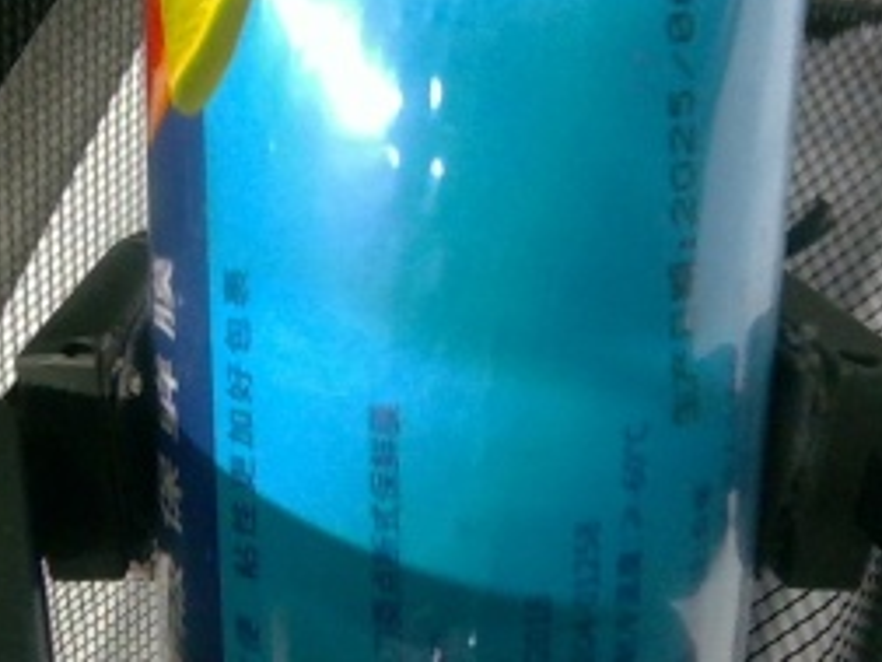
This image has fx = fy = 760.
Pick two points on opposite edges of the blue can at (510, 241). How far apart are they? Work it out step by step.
Real size ≈ 5.4 cm
Edges: (152, 241), (778, 241)
Apparent size = 778 - 152 = 626 px
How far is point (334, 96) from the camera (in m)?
0.057
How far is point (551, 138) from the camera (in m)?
0.056
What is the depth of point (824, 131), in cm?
18.0
